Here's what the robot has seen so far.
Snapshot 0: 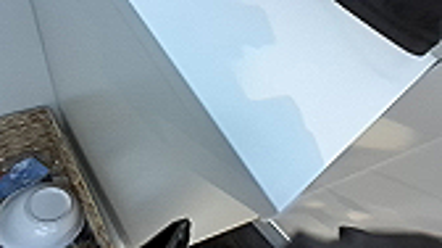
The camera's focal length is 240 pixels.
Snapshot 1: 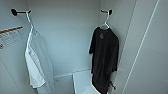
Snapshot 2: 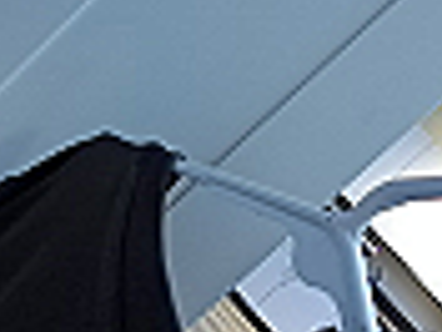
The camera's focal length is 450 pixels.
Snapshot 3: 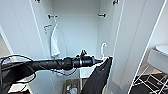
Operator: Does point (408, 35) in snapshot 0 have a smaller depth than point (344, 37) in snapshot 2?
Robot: Yep.
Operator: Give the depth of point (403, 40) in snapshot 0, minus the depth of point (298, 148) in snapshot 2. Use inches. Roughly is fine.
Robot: -5
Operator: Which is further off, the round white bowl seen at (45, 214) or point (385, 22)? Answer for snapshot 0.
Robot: round white bowl seen at (45, 214)
